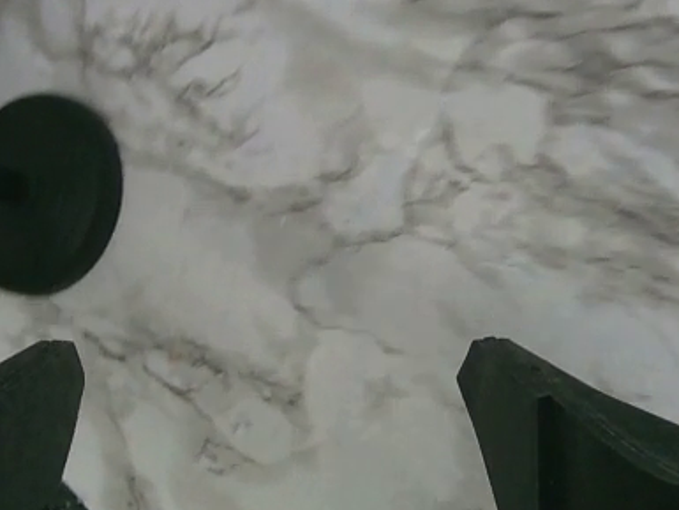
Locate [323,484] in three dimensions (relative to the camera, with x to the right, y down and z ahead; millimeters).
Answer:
(-7, 96, 289)

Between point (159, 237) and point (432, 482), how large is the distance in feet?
0.56

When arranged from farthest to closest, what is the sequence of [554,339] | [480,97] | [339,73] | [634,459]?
[339,73] → [480,97] → [554,339] → [634,459]

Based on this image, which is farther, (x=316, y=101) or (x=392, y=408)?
(x=316, y=101)

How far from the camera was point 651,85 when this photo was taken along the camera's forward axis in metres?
0.26

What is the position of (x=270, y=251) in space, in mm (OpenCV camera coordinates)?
(-31, -2, 312)

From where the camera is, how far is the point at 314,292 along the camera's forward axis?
301mm

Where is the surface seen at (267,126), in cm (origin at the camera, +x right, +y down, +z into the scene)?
(-3.4, -5.9, 32.0)

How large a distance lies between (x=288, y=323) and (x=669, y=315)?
0.15 metres

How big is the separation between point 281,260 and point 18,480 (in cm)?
20.1

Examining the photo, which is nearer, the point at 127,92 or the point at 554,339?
the point at 554,339

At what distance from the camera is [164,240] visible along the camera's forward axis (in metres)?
0.34

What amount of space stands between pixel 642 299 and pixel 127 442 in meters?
0.24

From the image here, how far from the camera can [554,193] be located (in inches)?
10.58

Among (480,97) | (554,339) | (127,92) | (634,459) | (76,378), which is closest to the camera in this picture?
(634,459)

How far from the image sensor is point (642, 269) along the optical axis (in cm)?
25.4

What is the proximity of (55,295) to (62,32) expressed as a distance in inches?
5.78

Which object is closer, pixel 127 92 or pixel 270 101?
pixel 270 101

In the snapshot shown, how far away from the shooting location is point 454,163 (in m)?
0.28

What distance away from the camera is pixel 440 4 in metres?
0.30

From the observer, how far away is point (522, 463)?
0.12m

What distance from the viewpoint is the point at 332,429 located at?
0.29m

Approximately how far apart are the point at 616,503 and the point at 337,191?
0.23 m
